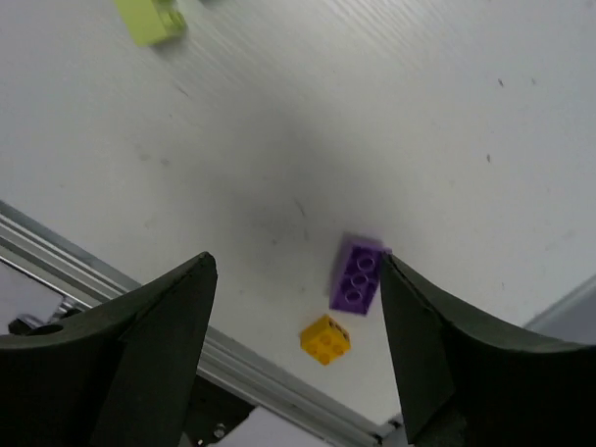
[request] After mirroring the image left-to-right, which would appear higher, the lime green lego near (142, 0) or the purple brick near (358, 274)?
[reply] the lime green lego
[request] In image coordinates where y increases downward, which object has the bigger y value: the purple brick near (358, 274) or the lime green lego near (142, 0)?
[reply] the purple brick
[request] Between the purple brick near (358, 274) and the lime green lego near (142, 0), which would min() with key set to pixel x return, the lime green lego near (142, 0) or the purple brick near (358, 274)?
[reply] the lime green lego
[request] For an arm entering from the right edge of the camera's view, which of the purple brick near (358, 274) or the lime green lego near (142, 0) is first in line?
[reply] the purple brick
